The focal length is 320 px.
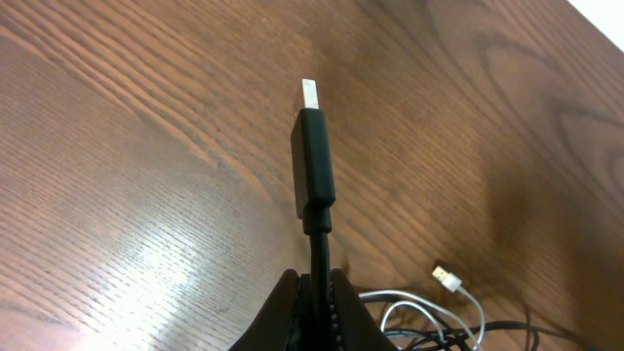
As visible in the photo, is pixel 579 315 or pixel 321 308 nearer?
pixel 321 308

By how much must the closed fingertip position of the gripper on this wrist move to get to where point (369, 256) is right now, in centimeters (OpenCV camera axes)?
(5.5, 4.6, 21.7)

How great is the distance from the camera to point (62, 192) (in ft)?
0.867

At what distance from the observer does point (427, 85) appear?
1.032 feet

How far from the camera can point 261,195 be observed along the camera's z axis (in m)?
0.292

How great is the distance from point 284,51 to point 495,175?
0.251m

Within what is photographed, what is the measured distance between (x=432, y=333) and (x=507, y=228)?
0.137 m

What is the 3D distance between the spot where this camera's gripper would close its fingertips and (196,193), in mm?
215

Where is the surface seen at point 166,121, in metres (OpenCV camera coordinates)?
(-0.129, -0.048, 0.276)

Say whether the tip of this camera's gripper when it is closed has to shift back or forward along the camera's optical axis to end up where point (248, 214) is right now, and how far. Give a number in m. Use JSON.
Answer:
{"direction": "forward", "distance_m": 0.196}

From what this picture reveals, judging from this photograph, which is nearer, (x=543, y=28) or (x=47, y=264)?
(x=47, y=264)

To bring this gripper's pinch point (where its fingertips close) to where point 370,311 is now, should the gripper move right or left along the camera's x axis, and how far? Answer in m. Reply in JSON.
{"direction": "right", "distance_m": 0.057}

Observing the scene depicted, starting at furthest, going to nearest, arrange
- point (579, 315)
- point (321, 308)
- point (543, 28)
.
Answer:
point (579, 315) → point (543, 28) → point (321, 308)

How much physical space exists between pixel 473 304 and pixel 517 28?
29.5 cm

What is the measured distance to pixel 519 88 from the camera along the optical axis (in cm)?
33.2

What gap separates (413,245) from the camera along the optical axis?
32.0 cm

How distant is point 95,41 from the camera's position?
0.863 ft

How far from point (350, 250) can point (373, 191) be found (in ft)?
0.201

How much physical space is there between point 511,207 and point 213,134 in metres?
0.315

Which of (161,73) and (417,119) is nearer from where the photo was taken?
(161,73)

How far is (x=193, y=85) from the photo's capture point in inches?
10.94

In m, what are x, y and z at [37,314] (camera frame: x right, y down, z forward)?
(-0.234, 0.117, 0.266)

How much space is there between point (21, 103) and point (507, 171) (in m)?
0.454

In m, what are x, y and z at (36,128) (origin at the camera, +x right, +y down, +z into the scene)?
(-0.230, -0.039, 0.259)

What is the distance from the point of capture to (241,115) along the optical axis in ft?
0.938

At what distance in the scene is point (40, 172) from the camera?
0.856 feet

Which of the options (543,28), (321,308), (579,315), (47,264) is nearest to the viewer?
(321,308)
